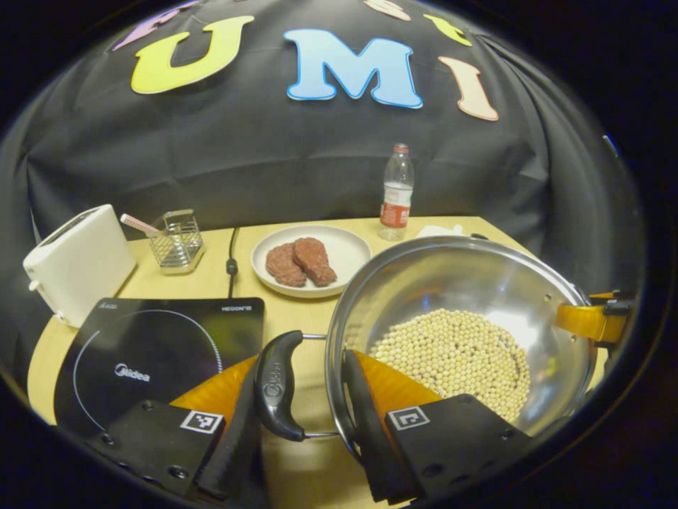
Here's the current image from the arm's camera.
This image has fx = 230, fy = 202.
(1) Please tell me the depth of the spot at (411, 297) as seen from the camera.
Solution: Approximately 0.232 metres.
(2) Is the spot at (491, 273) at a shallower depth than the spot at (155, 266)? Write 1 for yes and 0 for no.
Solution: 1
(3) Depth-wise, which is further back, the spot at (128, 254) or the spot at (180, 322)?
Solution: The spot at (128, 254).
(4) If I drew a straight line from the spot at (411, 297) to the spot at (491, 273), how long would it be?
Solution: Approximately 0.114 metres.
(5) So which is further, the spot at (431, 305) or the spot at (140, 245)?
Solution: The spot at (140, 245).
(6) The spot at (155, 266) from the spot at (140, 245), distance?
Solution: Approximately 0.172 metres.
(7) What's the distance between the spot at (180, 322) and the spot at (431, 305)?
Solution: Approximately 0.291 metres.
